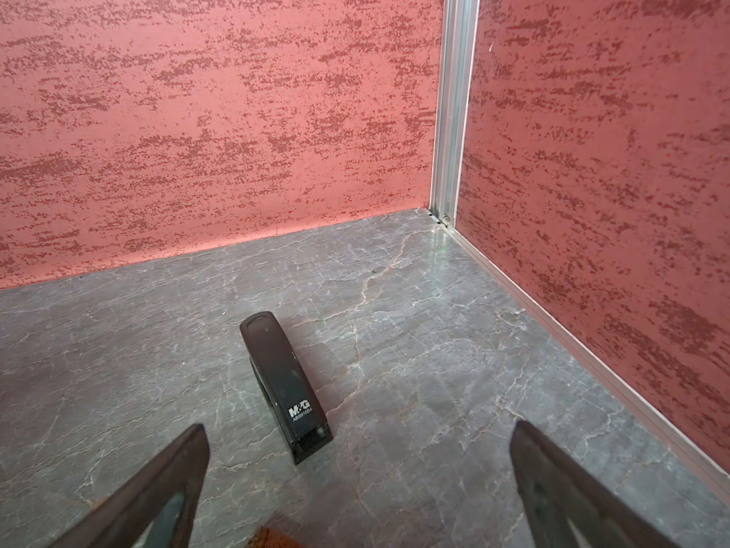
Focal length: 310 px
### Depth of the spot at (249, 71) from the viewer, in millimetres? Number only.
364

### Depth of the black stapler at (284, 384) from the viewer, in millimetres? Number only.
207

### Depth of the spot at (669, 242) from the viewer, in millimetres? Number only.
239

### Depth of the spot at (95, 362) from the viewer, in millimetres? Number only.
278

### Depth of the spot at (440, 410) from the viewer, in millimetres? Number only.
231

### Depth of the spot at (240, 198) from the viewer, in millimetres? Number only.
438

